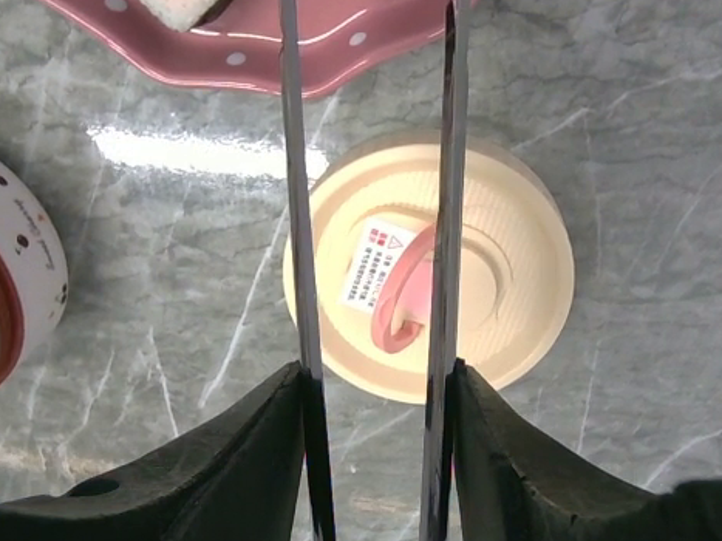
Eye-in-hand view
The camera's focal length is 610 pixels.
In this picture, how far from the camera is the point at <152, 232>? -> 0.270m
What's the z-distance of the point at <653, 308> from the camera? -> 0.252m
What's the distance from my viewpoint to the point at <204, 2>? -> 0.196m
Along the viewing direction, how far away is the point at <531, 456>? -> 0.087m
is the point at <608, 61> more distant from the lens than the point at <614, 300> -> no
Let me know the depth of the point at <215, 10>. -> 0.208m
What distance separates the point at <531, 456> from the point at <152, 232>? -> 0.220m
